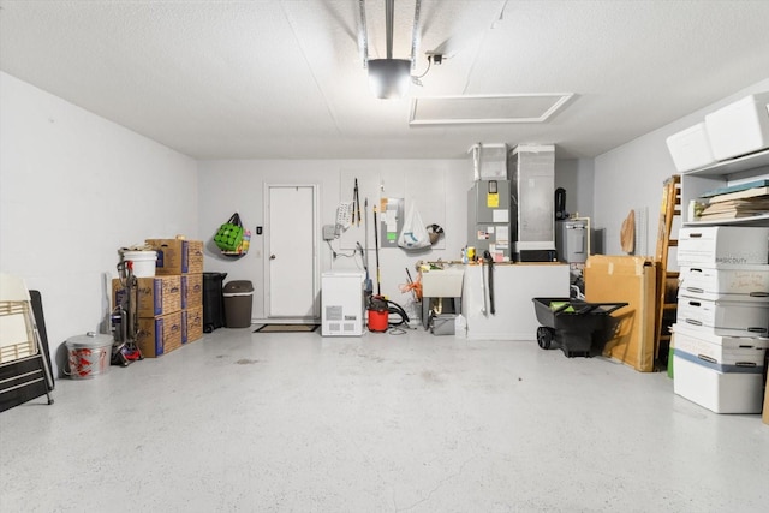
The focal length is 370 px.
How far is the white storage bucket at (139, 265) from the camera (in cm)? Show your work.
Opposite edges: (122, 258), (157, 258)
Physical size ≈ 38.5 cm
Size in pixels = 157 − 122 = 35 px
Depth = focal length × physical size ÷ size in pixels = 370 × 38.5 ÷ 35 = 407.0 cm
